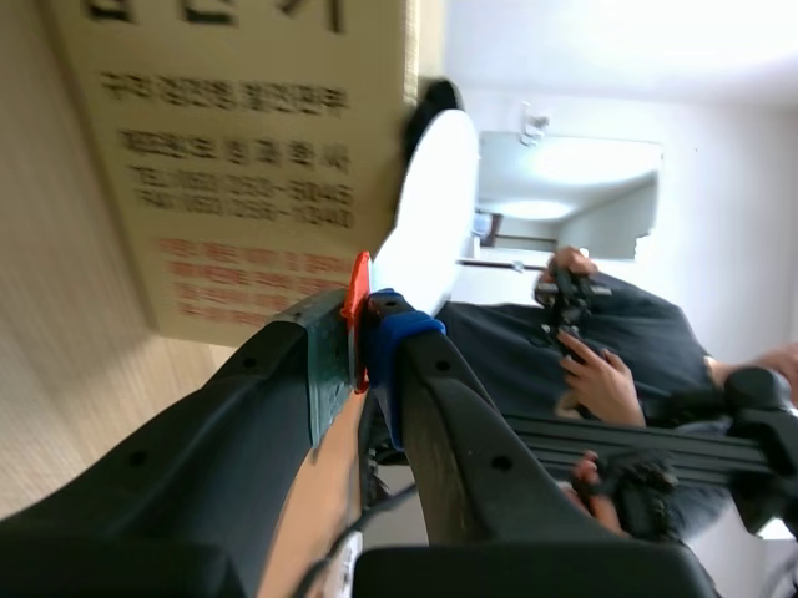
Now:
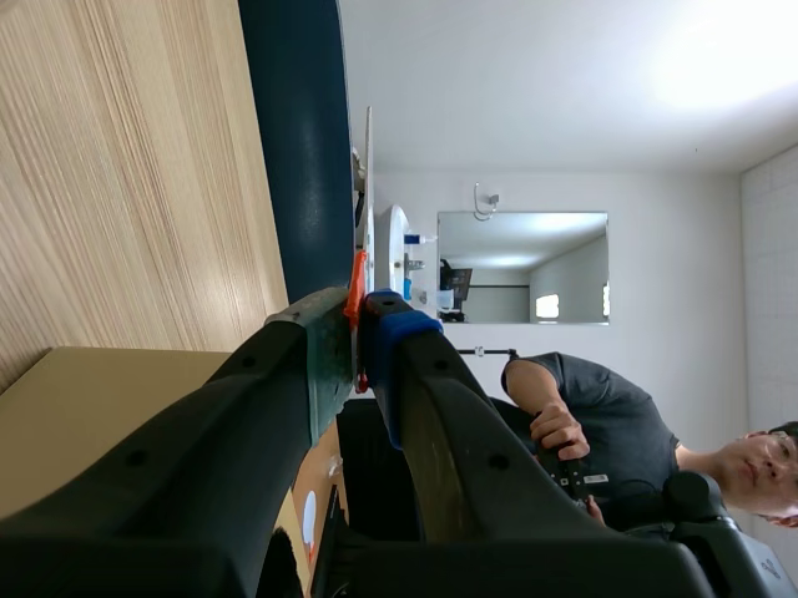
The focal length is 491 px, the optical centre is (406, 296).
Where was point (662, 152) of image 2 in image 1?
[732, 81]
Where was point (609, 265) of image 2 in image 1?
[657, 207]
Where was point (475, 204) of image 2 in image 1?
[523, 126]
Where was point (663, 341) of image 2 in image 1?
[702, 287]
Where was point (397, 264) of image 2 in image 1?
hidden
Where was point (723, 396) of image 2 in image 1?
[758, 348]
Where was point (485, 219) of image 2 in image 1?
[530, 146]
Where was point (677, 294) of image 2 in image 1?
[724, 239]
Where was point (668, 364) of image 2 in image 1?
[705, 310]
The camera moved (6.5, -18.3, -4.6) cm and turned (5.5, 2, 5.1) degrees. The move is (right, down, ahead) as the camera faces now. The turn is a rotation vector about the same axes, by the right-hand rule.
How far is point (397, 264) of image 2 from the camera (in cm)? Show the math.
In image 1: hidden, so can't triangulate
Depth ≈ 245.9 cm
